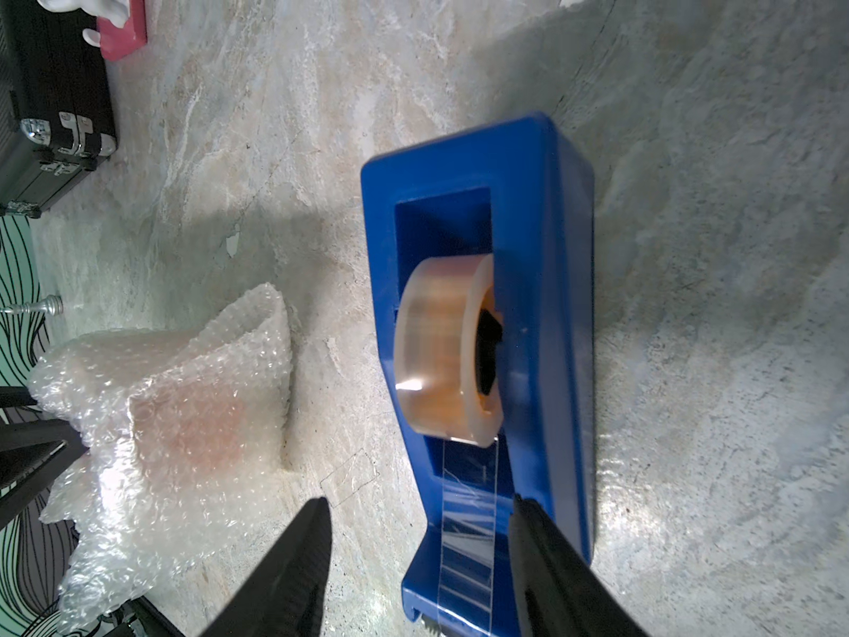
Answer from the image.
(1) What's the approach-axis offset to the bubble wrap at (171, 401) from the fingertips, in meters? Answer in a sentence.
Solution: To be level with the bubble wrap at (171, 401), the gripper must still advance 0.073 meters.
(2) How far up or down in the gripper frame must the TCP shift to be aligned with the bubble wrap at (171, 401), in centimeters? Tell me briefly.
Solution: Move the gripper 2.4 centimeters down.
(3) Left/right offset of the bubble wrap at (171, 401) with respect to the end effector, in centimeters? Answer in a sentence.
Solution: The TCP must translate sideways to align with the bubble wrap at (171, 401), by 11.7 centimeters left.
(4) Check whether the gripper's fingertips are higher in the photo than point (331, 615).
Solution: Yes.
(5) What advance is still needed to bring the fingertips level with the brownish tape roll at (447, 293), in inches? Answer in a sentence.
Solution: The forward distance from the fingertips along the gripper's axis to the brownish tape roll at (447, 293) is 0.8 inches.
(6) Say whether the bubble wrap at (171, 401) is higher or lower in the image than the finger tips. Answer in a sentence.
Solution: The bubble wrap at (171, 401) is higher in the image.
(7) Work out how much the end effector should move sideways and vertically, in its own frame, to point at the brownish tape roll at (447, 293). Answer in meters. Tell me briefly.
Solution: The gripper should go 0.008 meters right and 0.052 meters up.
